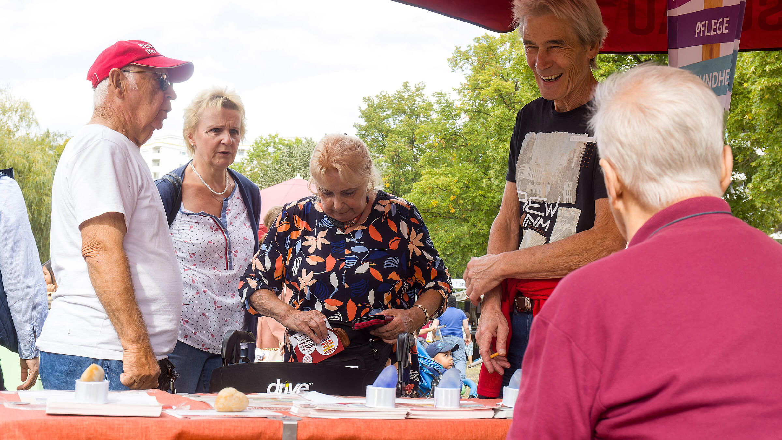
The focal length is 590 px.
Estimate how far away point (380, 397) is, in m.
1.726
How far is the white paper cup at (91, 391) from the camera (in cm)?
148.1
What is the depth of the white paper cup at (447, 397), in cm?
181.4
